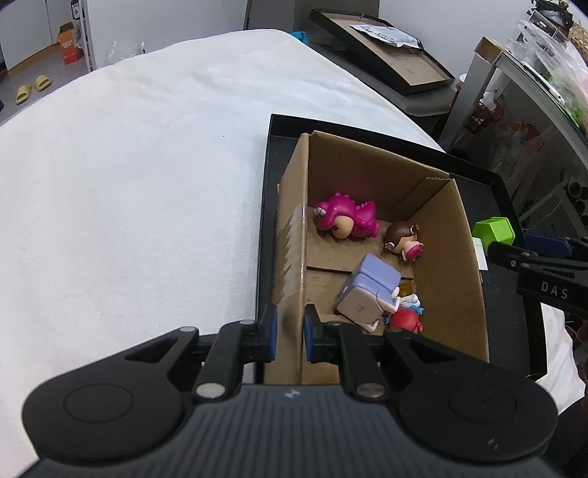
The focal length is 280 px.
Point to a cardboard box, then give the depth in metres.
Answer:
(452, 235), 0.218 metres

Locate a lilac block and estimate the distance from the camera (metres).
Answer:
(369,291), 0.203 metres

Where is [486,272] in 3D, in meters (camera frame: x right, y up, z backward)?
(0.273, -0.037, -0.311)

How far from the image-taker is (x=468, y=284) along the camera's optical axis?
7.51 inches

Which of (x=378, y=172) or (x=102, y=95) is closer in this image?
(x=378, y=172)

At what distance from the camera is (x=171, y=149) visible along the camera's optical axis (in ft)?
0.97

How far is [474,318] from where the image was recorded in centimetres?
17.2

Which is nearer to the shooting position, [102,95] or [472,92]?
[102,95]

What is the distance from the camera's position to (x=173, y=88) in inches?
14.01

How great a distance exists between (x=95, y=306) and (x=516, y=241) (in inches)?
22.27

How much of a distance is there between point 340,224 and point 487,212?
303mm

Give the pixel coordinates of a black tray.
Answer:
[270,206]

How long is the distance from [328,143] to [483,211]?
324 millimetres

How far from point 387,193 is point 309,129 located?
13.7cm

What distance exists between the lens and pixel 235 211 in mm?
273

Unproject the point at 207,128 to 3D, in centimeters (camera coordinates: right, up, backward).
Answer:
(-11.0, 15.4, -32.3)

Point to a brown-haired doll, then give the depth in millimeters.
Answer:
(402, 239), 257 millimeters

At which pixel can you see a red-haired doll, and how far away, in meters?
[404, 320], 0.214 meters

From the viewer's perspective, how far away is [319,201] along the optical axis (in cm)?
26.6

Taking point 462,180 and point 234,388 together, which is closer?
point 234,388

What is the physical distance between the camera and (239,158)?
308 mm

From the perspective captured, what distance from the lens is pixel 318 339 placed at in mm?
101
